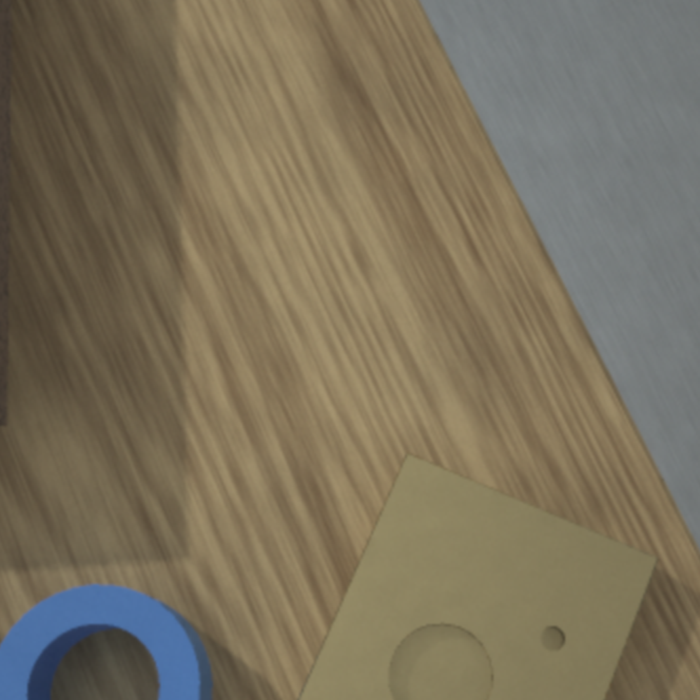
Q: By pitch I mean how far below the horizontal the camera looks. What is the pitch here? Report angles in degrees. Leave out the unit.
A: 72
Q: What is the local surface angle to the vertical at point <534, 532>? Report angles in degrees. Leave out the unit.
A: 90
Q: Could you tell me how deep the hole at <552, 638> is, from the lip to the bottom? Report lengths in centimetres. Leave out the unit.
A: 0.5
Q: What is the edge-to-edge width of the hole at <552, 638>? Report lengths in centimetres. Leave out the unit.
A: 0.6
